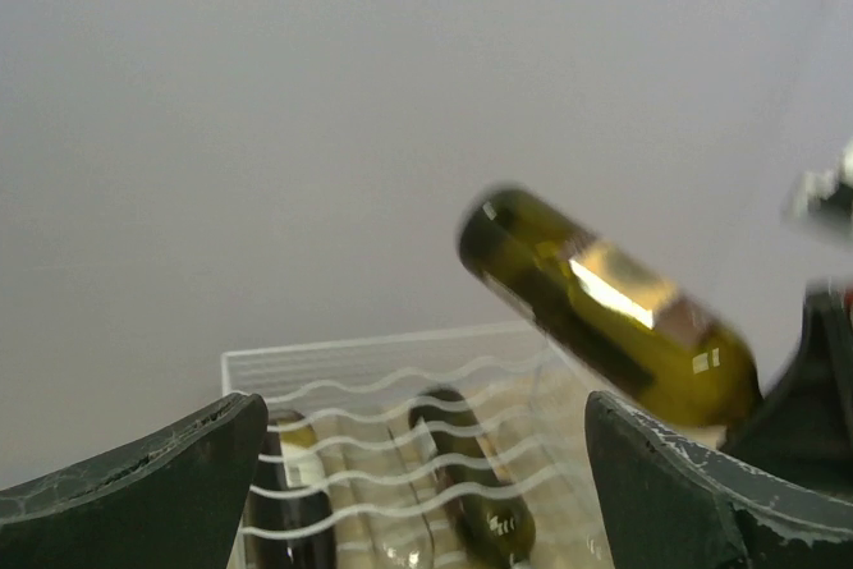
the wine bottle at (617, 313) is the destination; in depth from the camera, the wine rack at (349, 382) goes closer
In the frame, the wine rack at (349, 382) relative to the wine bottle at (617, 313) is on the left.
